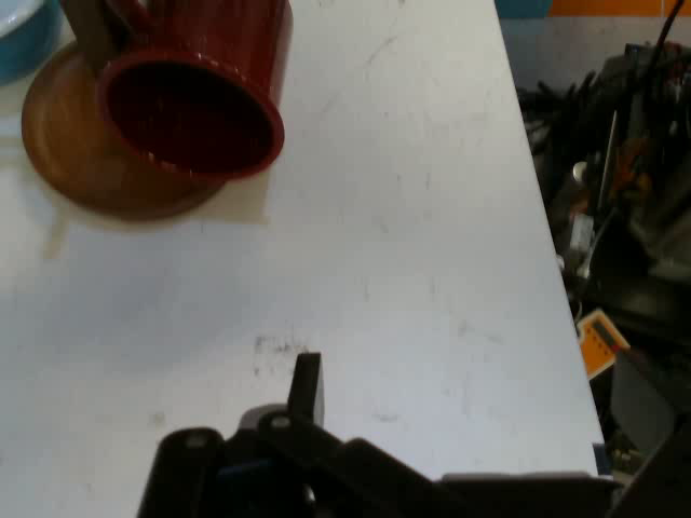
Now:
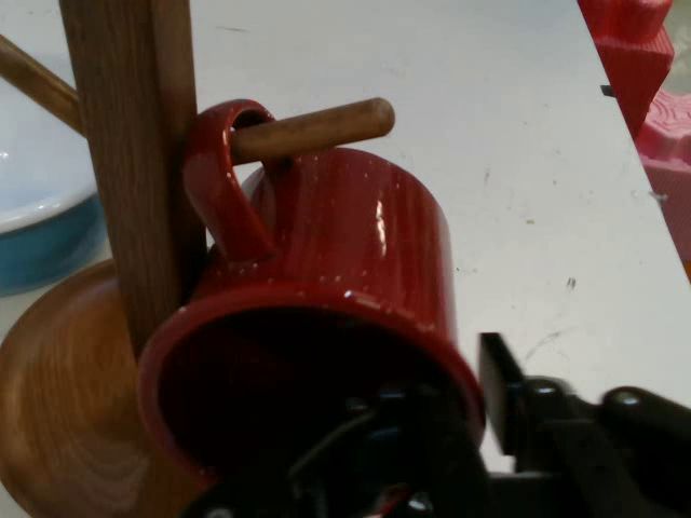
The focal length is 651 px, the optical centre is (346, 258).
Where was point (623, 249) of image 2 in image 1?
out of view
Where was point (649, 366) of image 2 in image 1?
[452, 55]
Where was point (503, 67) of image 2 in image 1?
out of view
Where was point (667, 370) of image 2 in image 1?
[464, 56]
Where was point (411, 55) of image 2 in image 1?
out of view
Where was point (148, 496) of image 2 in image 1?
[141, 186]
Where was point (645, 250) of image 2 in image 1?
out of view
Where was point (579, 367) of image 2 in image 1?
[404, 65]
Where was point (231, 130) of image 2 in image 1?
out of view
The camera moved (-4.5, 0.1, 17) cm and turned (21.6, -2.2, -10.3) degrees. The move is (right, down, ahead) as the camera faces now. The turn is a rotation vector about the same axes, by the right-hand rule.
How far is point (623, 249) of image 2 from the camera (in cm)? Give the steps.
Same point in image 1: out of view, so can't triangulate
Depth by eye ≈ 38.8 cm
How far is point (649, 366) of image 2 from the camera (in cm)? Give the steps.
Same point in image 1: (452, 55)
Lens distortion: small
With the camera's turn undone = (452, 55) rotated by (-21.6, 2.2, 10.3) degrees = (485, 329)
Shift in x = 485 - 649 = -164 px
Pixels from centre = 485 - 346 = 139 px
Depth = (focal length * move right - pixels from centre * move ahead) / shift = (651 * (-4.5) - 139 * 17) / (-164) = (-2929.5 - 2363) / (-164) = -5292.5 / (-164) = 32.3 cm
